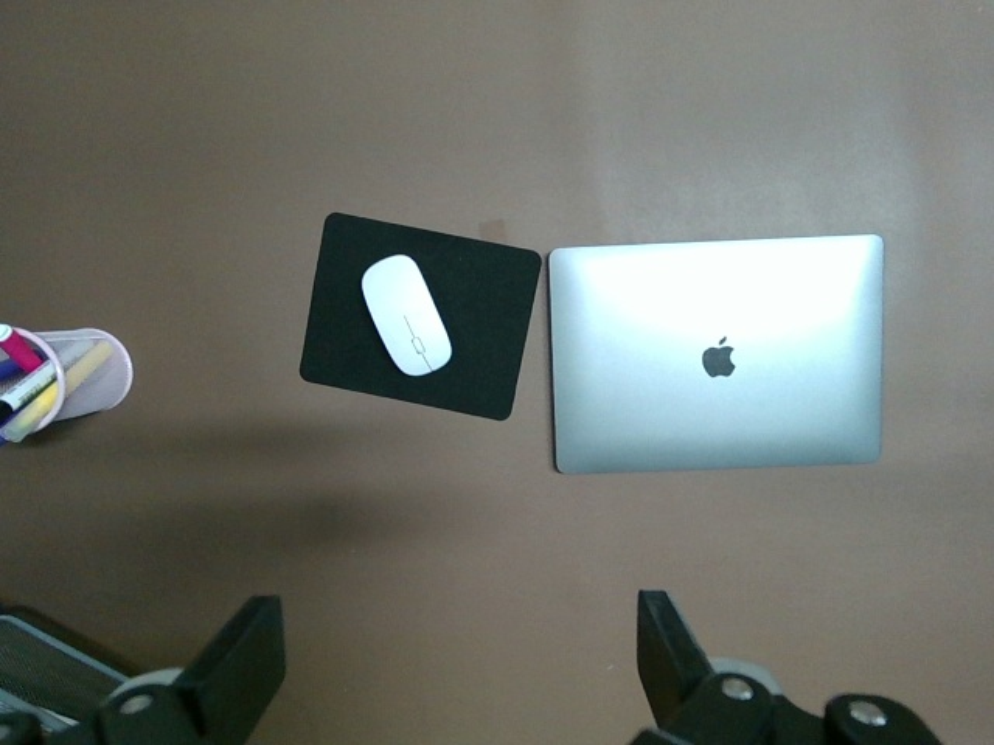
Q: Determine the length of the laptop. Measure in centimetres. Answer in a sentence.
A: I'd guess 30.3 centimeters.
Q: For my lab report, what is the width of the laptop? Measure in centimetres. Tell me briefly.
A: Roughly 21.0 centimeters.
Q: What's the straight distance from the marker at 11,342 over to the laptop at 716,353? Measure in centimetres. Tell me briefly.
A: Straight line: 60.3 centimeters.
Q: Where along the depth axis is the laptop, counting from the camera? Measure in centimetres. Tell me briefly.
A: About 55.6 centimeters from the camera.
